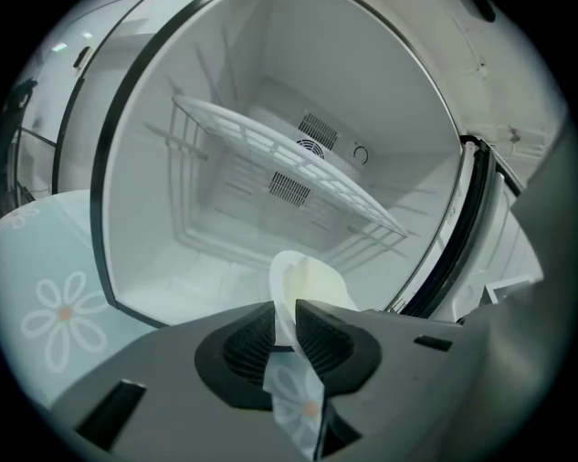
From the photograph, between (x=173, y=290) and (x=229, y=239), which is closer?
(x=173, y=290)

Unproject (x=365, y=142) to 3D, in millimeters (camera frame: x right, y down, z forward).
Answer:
(184, -212, 273)

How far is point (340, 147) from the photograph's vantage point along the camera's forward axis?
10.68 inches

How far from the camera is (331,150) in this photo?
0.27 metres

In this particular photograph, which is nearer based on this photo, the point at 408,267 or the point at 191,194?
the point at 408,267

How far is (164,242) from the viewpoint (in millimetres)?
181

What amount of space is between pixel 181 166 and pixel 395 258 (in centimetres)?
35.4

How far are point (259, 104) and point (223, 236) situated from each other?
0.28 metres

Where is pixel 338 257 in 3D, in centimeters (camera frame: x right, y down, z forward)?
(12.0, 6.3, 32.1)

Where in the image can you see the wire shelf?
(288, 163)

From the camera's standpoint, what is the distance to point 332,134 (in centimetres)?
25.8

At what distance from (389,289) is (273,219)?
0.26 m

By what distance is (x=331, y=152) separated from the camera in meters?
0.27

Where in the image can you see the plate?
(306,284)

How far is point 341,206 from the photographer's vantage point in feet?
1.05

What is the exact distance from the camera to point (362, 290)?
23.4cm

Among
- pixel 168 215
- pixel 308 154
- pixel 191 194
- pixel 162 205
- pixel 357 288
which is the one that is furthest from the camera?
pixel 357 288

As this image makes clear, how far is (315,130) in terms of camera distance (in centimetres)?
24.7

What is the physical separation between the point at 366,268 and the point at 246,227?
259 mm
